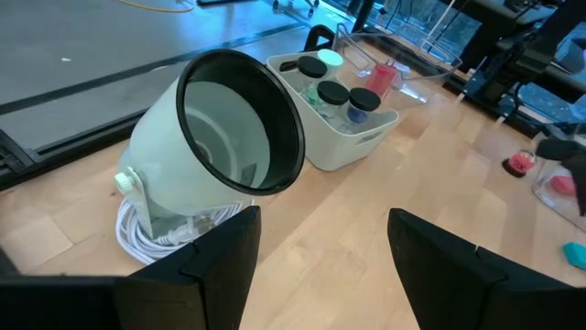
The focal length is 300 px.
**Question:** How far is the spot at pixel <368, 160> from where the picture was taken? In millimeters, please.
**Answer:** about 487 millimeters

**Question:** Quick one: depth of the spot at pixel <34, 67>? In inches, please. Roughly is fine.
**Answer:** about 62 inches

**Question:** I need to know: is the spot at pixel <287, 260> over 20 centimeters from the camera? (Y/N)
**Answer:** Y

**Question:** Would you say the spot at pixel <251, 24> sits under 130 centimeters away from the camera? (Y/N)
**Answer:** N

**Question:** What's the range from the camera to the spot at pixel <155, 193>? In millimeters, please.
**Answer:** about 228 millimeters

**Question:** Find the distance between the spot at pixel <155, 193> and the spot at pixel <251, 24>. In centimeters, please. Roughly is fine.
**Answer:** about 273 centimeters

